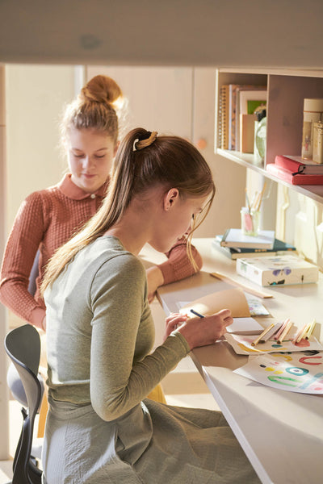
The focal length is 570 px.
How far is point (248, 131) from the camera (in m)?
2.287
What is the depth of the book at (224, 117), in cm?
245.8
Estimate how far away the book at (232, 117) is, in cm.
239.3
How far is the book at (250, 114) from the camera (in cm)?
234.2
